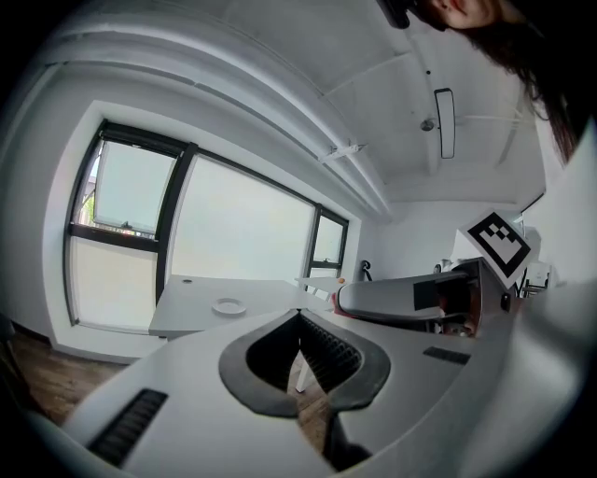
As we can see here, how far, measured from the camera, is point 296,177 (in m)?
1.34

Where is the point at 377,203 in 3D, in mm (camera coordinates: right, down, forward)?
(1291, -621, 2117)

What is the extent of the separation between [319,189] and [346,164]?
417 mm

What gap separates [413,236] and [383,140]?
202.8 cm

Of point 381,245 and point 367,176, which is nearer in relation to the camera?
point 367,176

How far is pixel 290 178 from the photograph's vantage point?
1382mm

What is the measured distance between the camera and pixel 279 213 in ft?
5.41

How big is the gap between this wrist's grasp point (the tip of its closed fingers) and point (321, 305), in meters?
0.78

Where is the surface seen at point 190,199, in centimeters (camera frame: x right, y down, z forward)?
(-93.0, -35.4, 100.9)

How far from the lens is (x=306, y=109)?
2.438ft

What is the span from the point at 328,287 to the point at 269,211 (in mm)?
1041

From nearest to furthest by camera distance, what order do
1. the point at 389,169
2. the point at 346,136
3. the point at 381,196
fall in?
the point at 346,136 → the point at 381,196 → the point at 389,169

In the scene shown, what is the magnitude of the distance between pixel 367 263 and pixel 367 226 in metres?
0.76

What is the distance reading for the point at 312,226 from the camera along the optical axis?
1988 millimetres

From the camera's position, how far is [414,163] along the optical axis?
231.5 cm

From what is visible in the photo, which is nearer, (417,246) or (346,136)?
(346,136)

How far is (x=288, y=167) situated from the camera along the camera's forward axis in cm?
126.4

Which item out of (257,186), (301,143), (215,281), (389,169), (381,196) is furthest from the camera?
(389,169)

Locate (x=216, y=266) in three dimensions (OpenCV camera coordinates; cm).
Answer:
(-77.7, 24.6, 120.8)

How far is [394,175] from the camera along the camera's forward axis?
3006 millimetres

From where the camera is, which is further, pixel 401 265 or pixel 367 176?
pixel 401 265

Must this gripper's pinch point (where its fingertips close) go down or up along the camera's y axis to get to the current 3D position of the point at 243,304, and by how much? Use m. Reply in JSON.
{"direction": "down", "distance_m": 0.251}

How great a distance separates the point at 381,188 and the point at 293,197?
248.1 cm

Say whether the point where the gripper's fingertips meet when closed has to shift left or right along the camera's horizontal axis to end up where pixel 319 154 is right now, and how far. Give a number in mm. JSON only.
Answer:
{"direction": "right", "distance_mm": 185}

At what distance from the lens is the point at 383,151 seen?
90.98 inches

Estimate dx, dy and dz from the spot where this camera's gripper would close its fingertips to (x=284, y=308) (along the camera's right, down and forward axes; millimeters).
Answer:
(-81, 295, 566)

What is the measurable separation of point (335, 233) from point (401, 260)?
166.1cm
